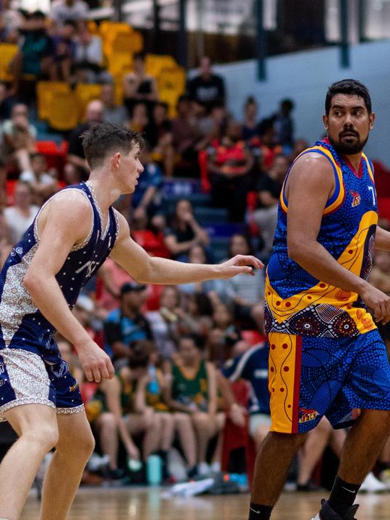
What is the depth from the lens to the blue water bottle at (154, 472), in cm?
1164.8
